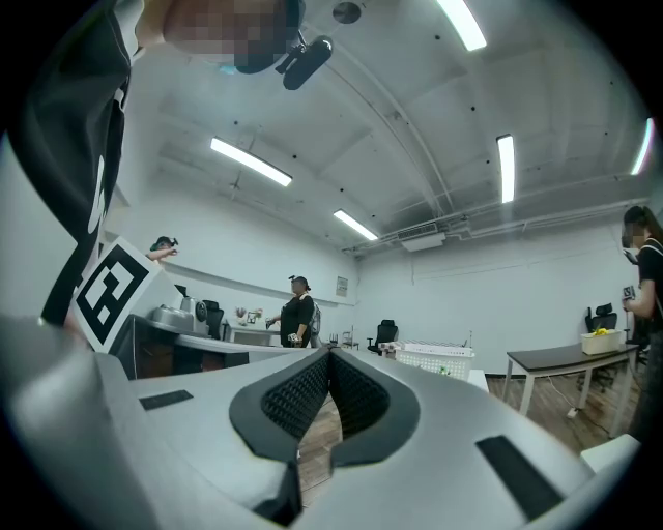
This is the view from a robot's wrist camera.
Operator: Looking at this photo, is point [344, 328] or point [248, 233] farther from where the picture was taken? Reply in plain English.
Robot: Point [344, 328], I'd say.
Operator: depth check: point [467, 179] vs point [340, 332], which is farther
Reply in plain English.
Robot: Point [340, 332] is deeper.
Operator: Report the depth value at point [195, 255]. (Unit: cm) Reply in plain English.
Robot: 229 cm, roughly.
